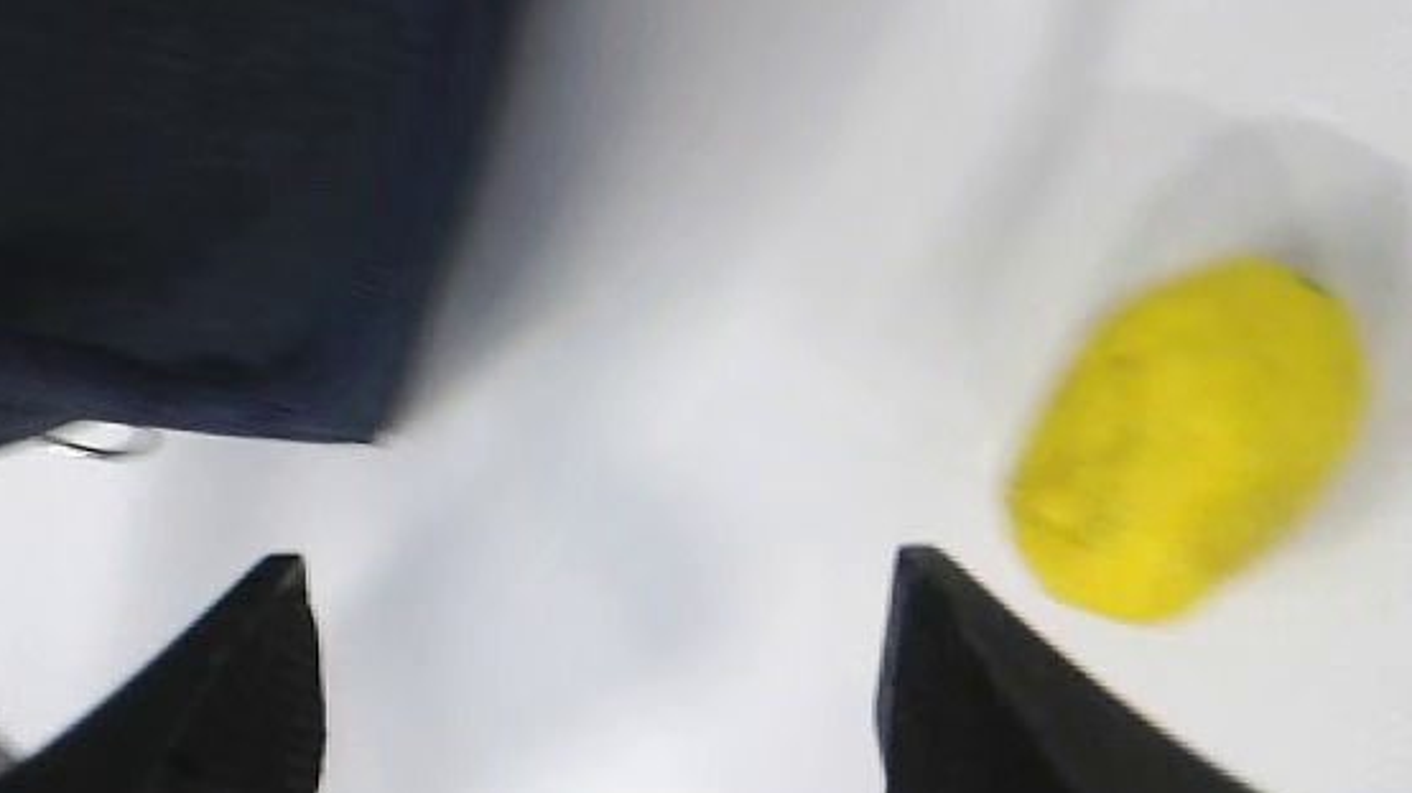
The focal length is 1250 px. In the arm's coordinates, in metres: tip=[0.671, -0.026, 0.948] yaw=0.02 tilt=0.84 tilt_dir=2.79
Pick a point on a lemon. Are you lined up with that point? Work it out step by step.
Lemon: at (1186, 434)
Going straight down, the gripper lands at: (1145, 438)
Offset right in the image: about 0.007 m
Offset up in the image: about 0.002 m
Image right, in the arm's axes = (cos(yaw), sin(yaw)) = (cos(0.02), sin(0.02)) = (1.000, 0.020)
Image up, in the arm's axes = (-sin(yaw), cos(yaw)) = (-0.020, 1.000)
Move = offset right * image right + offset up * image up = 0.007 * (1.000, 0.020) + 0.002 * (-0.020, 1.000) = (0.007, 0.002) m
Goal = tip + move = (0.671, -0.026) + (0.007, 0.002) = (0.678, -0.024) m
Length of the move = sqrt(0.007^2 + 0.002^2) = 0.007 m
Lined up (within 0.02 m)? 0.007 < 0.02, so yes
